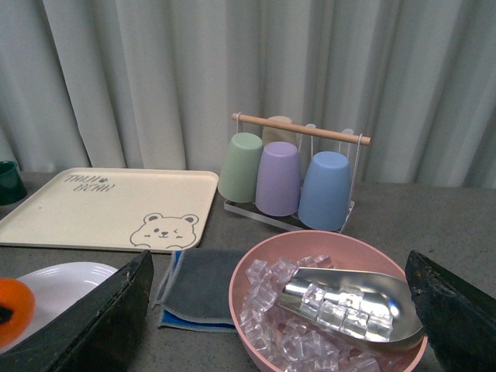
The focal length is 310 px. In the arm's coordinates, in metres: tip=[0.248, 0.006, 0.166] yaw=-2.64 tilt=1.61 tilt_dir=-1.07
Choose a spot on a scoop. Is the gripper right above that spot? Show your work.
Scoop: pixel (384, 291)
Where the gripper would land: below the picture
Offset right in the picture: about 0.128 m
Offset up in the picture: about 0.154 m
Picture right, in the arm's axes = (cos(yaw), sin(yaw)) = (cos(-2.64), sin(-2.64)) = (-0.877, -0.481)
Picture up, in the arm's axes = (-sin(yaw), cos(yaw)) = (0.481, -0.877)
Move = offset right * picture right + offset up * picture up = 0.128 * (-0.877, -0.481) + 0.154 * (0.481, -0.877) = (-0.038, -0.197) m
Target = tip + move = (0.248, 0.006) + (-0.038, -0.197) = (0.210, -0.191) m
Distance to move = sqrt((-0.038)^2 + (-0.197)^2) = 0.201 m
Lined up (within 0.02 m)? 0.201 >= 0.02, so no
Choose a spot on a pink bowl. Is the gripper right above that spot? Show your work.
Pink bowl: pixel (350, 253)
Where the gripper would land: below the picture
Offset right in the picture: about 0.116 m
Offset up in the picture: about 0.231 m
Picture right, in the arm's axes = (cos(yaw), sin(yaw)) = (cos(-2.64), sin(-2.64)) = (-0.877, -0.481)
Picture up, in the arm's axes = (-sin(yaw), cos(yaw)) = (0.481, -0.877)
Move = offset right * picture right + offset up * picture up = 0.116 * (-0.877, -0.481) + 0.231 * (0.481, -0.877) = (0.009, -0.258) m
Target = tip + move = (0.248, 0.006) + (0.009, -0.258) = (0.257, -0.252) m
Distance to move = sqrt(0.009^2 + (-0.258)^2) = 0.258 m
Lined up (within 0.02 m)? 0.258 >= 0.02, so no
